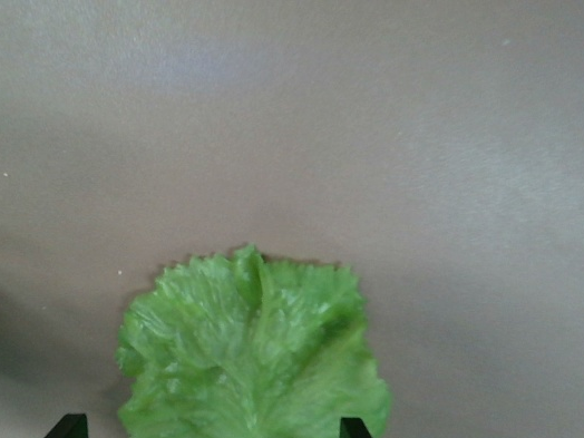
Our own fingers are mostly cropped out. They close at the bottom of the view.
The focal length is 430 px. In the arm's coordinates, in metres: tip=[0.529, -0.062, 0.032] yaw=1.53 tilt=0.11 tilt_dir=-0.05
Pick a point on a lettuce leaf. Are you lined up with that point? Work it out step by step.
Lettuce leaf: at (249, 379)
Spot straight below the gripper: (220, 391)
Error right in the picture ≈ 0.013 m
Error up in the picture ≈ 0.006 m
Picture right, in the arm's axes = (cos(yaw), sin(yaw)) = (cos(1.53), sin(1.53)) = (0.041, 0.999)
Picture up, in the arm's axes = (-sin(yaw), cos(yaw)) = (-0.999, 0.041)
Move = error right × picture right + error up × picture up = 0.013 × (0.041, 0.999) + 0.006 × (-0.999, 0.041) = (-0.005, 0.013) m
Goal = tip + move = (0.529, -0.062) + (-0.005, 0.013) = (0.524, -0.049) m
Length of the move = √((-0.005)² + 0.013²) = 0.014 m
Lined up (within 0.02 m)? 0.014 < 0.02, so yes
